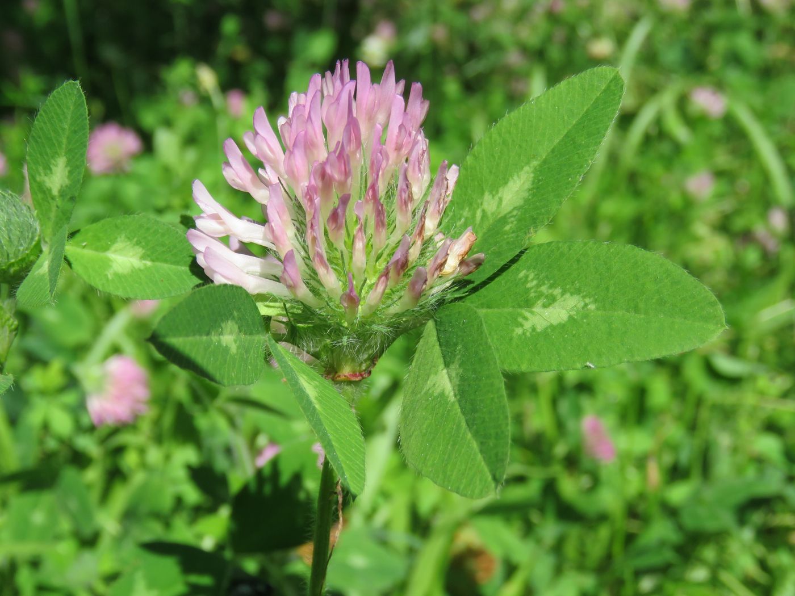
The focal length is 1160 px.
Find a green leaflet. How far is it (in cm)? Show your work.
Position in the image: (594, 308)
Edges: (467, 303), (718, 306)
Apparent size = √((718 − 467)² + (306 − 303)²) = 251 px
Physical size ≈ 2.4 cm
Depth = focal length × physical size / apparent size = 1160 × 2.4 / 251 = 11.1 cm
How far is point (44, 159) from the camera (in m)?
0.127
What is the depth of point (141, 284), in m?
0.122
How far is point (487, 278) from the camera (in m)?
0.120
